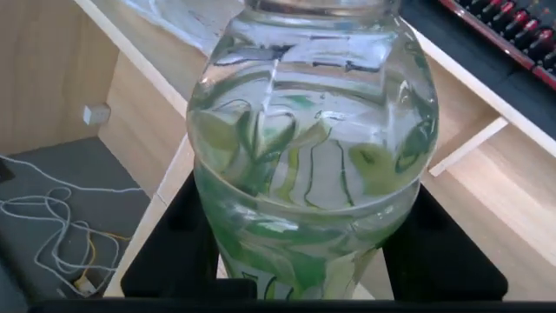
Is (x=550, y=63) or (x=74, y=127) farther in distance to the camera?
(x=74, y=127)

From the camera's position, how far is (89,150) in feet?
4.27

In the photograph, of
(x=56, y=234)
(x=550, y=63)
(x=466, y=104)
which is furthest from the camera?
(x=56, y=234)

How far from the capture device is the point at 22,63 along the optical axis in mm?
891

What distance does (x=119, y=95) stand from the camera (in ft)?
4.06

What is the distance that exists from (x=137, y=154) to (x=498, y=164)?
131.1 centimetres

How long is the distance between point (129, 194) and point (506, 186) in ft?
4.29

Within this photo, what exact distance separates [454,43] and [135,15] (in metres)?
0.55

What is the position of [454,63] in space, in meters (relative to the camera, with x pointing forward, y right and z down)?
(0.508, 0.325, -0.168)

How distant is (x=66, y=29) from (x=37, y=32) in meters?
0.08

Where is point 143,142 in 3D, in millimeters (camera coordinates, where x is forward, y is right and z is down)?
(1272, -581, -68)

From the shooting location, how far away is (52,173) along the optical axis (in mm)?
1169

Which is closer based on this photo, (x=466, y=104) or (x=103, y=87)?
(x=466, y=104)

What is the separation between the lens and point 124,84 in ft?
3.92

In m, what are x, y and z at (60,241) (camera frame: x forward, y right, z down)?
(1.031, -0.772, 0.303)

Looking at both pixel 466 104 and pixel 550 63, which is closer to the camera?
pixel 550 63

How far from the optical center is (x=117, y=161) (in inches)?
52.75

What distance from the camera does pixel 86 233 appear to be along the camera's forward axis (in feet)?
3.55

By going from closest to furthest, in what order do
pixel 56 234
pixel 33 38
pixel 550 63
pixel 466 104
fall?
pixel 550 63
pixel 466 104
pixel 33 38
pixel 56 234

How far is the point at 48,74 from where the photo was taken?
0.97 meters

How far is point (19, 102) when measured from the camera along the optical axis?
0.97 metres

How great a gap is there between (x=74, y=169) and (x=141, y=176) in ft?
0.86

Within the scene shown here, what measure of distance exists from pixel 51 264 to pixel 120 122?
2.051 feet
